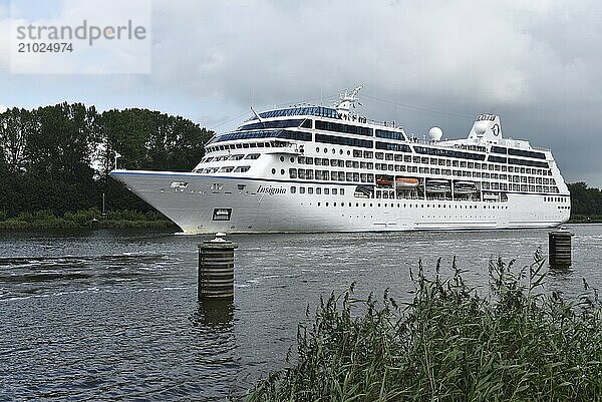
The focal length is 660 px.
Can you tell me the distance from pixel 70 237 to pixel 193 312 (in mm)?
41649

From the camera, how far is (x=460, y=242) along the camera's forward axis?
47.0 metres

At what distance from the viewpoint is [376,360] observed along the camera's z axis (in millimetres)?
7000

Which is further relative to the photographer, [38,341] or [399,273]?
[399,273]

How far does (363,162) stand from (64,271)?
40.4 metres

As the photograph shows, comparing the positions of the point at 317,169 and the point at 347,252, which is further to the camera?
the point at 317,169

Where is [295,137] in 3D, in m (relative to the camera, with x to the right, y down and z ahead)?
(-0.48, -5.52, 57.28)

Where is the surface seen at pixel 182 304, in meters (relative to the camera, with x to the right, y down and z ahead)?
(-3.10, 2.69, 17.06)

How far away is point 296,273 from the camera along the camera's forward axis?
81.0 ft

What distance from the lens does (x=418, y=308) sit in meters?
8.37

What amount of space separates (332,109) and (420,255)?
31277 mm

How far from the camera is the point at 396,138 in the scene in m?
67.8

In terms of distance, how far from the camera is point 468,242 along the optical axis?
155ft

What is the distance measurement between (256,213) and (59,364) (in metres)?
40.9

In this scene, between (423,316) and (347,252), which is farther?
(347,252)

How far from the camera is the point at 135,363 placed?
35.5 feet

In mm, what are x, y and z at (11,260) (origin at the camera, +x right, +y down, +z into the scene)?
(-13678, 2797, 30969)

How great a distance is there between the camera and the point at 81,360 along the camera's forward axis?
11.0 m

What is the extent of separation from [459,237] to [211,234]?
69.0 feet

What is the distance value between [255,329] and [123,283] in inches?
375

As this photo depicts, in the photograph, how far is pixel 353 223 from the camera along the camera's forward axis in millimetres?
58781

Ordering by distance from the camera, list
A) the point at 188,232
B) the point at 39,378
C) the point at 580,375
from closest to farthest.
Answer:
the point at 580,375
the point at 39,378
the point at 188,232

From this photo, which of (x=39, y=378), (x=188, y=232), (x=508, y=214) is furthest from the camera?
(x=508, y=214)
